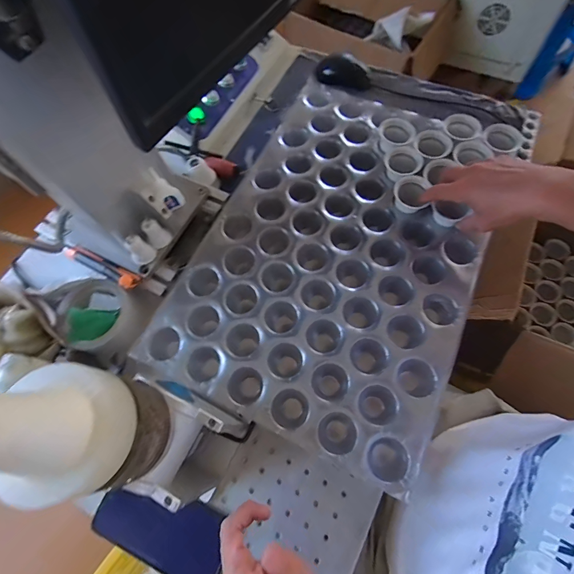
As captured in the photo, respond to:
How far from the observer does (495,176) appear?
1.266 feet

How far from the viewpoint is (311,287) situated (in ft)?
1.553

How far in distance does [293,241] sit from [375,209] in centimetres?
13.0

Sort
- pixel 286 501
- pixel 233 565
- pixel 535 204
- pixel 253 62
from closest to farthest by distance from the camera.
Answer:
pixel 233 565, pixel 535 204, pixel 286 501, pixel 253 62

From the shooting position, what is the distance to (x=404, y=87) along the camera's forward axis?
2.220 feet

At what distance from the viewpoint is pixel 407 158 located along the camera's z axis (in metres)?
0.523

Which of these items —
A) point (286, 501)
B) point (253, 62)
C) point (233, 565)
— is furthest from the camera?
point (253, 62)

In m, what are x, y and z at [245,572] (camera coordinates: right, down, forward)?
(-0.035, 0.241, 0.291)

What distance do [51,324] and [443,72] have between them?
2034 mm

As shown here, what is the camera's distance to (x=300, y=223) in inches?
20.72

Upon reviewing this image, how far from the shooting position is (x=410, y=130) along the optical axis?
0.543 meters

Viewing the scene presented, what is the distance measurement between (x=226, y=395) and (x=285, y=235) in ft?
0.765

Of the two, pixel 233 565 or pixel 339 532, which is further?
pixel 339 532

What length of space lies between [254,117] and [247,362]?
472 mm

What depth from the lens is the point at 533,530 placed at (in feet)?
0.857

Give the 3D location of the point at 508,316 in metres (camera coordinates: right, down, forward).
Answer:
(0.378, 0.050, 0.587)

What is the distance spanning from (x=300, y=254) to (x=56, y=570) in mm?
1637

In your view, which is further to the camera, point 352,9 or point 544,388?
point 352,9

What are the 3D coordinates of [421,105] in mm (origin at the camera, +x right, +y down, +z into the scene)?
(260, -351, 666)

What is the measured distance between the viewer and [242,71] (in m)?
0.655

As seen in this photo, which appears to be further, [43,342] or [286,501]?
[43,342]

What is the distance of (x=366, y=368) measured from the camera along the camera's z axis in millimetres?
449

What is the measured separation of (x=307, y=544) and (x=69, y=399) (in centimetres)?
34.2
